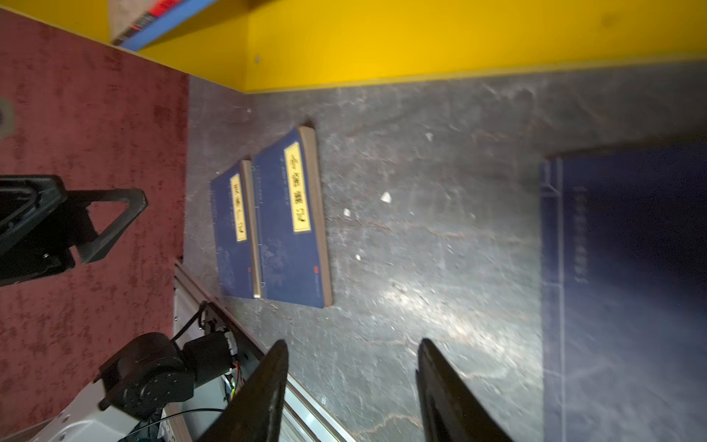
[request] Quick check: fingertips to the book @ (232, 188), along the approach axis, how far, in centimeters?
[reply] 30.4 centimeters ahead.
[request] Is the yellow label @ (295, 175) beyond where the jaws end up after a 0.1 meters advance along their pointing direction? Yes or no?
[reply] Yes
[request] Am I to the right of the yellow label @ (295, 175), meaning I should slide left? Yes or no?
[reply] Yes
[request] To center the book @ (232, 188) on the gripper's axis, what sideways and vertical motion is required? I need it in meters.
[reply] Shift 0.177 meters to the left and 0.052 meters down.
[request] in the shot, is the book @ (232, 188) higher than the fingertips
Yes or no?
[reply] Yes.
